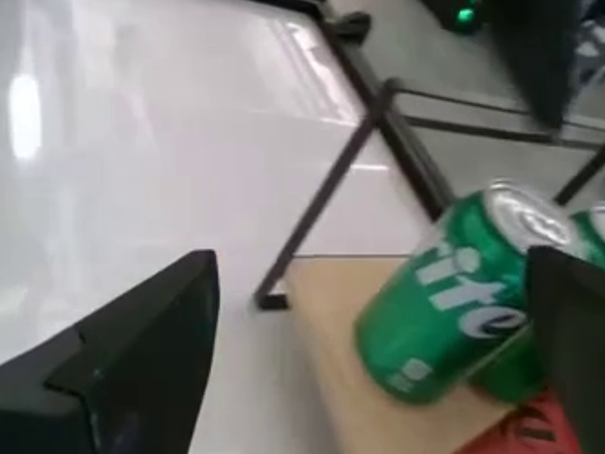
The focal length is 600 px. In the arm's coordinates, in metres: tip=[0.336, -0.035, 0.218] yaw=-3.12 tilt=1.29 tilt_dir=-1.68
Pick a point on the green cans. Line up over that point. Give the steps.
Green cans: pixel (446, 317)
Going straight down, the gripper lands: below the image
Offset right in the image: about 0.111 m
Offset up in the image: about 0.111 m
Image right, in the arm's axes = (cos(yaw), sin(yaw)) = (cos(-3.12), sin(-3.12)) = (-1.000, -0.022)
Image up, in the arm's axes = (-sin(yaw), cos(yaw)) = (0.022, -1.000)
Move = offset right * image right + offset up * image up = 0.111 * (-1.000, -0.022) + 0.111 * (0.022, -1.000) = (-0.109, -0.113) m
Target = tip + move = (0.336, -0.035) + (-0.109, -0.113) = (0.227, -0.148) m
Length of the move = sqrt((-0.109)^2 + (-0.113)^2) = 0.157 m
Lined up before moving (within 0.02 m)? 0.157 >= 0.02, so no
